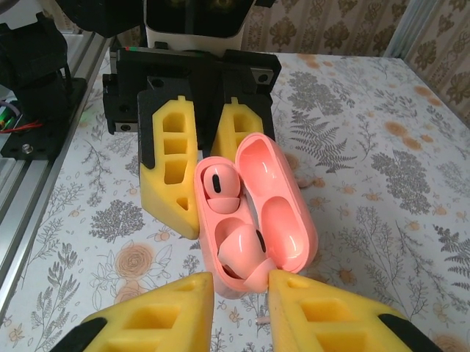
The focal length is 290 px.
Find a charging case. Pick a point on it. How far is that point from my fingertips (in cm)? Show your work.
Where the fingertips would meet: at (240, 284), depth: about 9.3 cm
Charging case: at (288, 230), depth: about 10.8 cm
Forward = object depth - fingertip depth = 10.8 - 9.3 = 1.5 cm
Right of the fingertips: about 1.8 cm
Down from the fingertips: about -1.5 cm
Total distance = sqrt(forward^2 + right^2 + down^2) = sqrt(1.5^2 + 1.8^2 + (-1.5)^2) = 2.8 cm
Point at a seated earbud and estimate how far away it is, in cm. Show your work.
Location: (221, 181)
Edge pixels: (222, 163), (222, 213)
Apparent span = 213 - 163 = 50 px
Physical span: about 2.1 cm
Distance = focal length * physical span / apparent span = 290 * 2.1 / 50 = 12.2 cm
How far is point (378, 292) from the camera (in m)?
0.317
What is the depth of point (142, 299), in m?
0.072
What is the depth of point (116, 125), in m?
0.175
